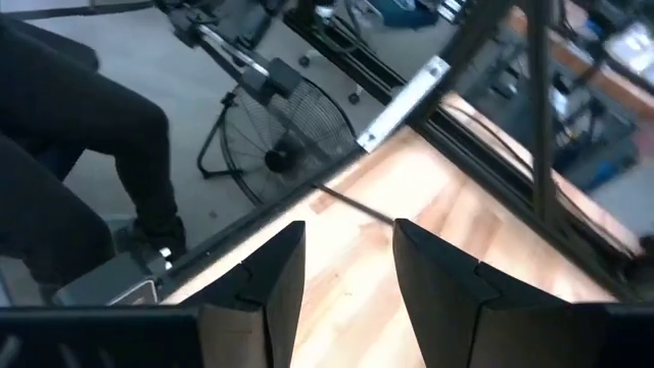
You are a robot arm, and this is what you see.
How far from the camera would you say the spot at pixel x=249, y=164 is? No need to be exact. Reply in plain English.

From the viewpoint of this photo, the spot at pixel x=249, y=164 is 121 centimetres away.

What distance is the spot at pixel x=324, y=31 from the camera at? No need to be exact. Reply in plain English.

From where the picture was taken, the spot at pixel x=324, y=31 is about 54 centimetres away.

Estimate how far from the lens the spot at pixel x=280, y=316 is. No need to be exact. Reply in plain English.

From the viewpoint of this photo, the spot at pixel x=280, y=316 is 7 centimetres away.

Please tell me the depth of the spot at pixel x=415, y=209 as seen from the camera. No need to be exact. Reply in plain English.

From the lens, the spot at pixel x=415, y=209 is about 40 centimetres away.

